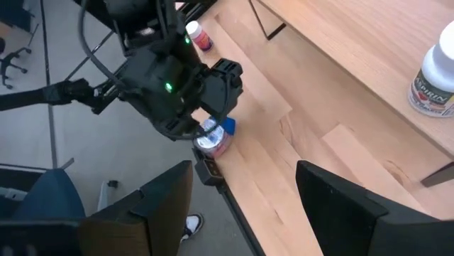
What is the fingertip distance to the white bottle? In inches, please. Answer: 7.8 inches.
